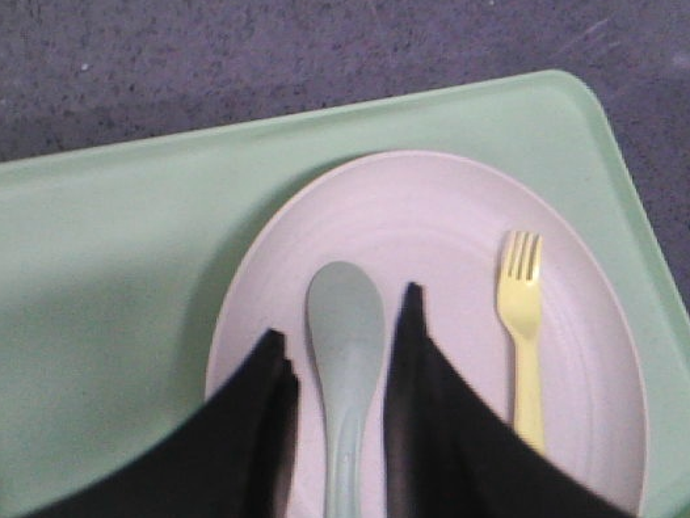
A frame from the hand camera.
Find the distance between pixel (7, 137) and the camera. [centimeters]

about 25.7 cm

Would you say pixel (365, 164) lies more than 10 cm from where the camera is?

yes

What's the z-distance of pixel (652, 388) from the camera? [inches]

about 15.0 in

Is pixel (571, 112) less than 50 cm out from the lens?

yes

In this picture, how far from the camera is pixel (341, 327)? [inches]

about 11.1 in

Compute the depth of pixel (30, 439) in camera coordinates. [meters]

about 0.235 m

